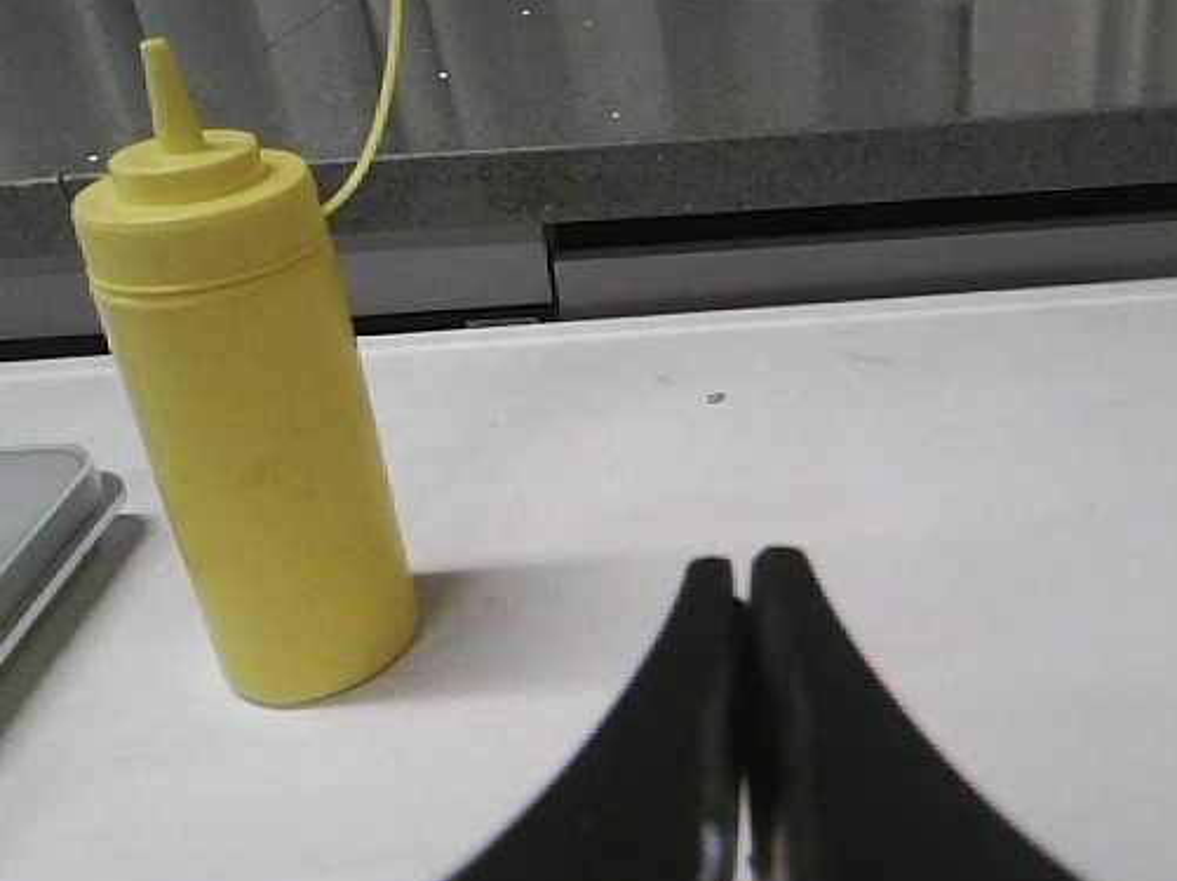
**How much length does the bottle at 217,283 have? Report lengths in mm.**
201

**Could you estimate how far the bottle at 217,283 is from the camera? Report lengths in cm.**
30.6

